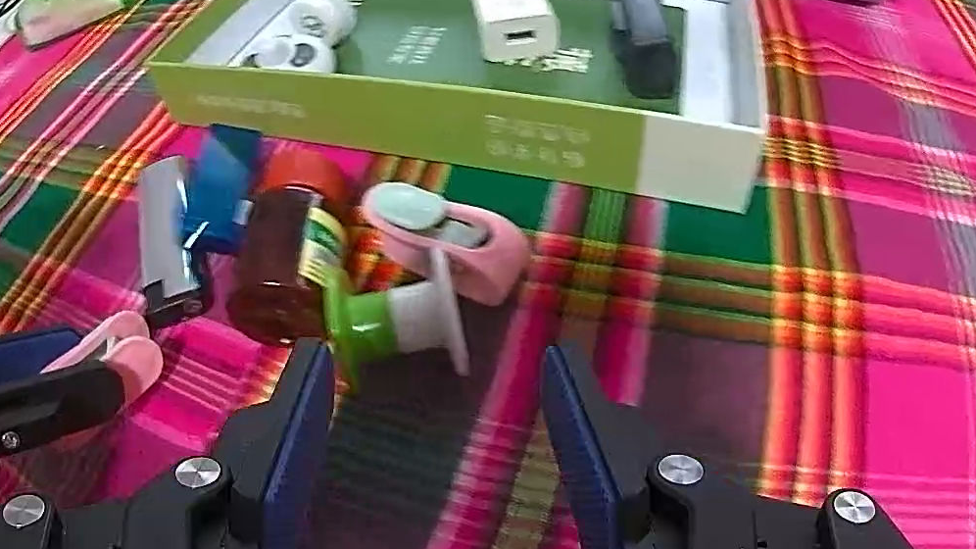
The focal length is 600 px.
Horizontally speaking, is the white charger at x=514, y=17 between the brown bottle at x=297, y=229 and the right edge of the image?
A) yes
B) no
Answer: A
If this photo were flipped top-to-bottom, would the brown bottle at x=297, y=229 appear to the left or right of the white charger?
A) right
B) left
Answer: B
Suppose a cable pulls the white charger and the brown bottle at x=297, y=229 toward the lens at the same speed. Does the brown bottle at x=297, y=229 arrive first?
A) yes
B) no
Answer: A
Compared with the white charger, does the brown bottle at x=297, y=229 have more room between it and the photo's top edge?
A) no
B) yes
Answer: B
